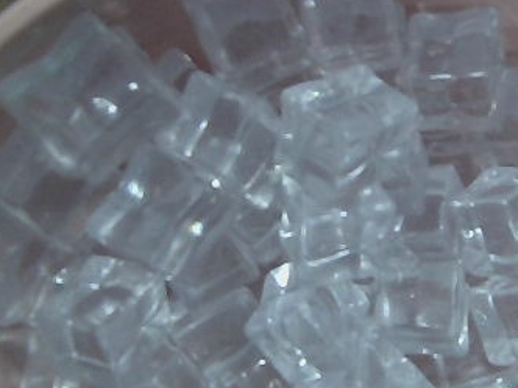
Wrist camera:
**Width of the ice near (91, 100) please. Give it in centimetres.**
2.6 cm

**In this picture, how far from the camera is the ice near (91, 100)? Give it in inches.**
5.5 in

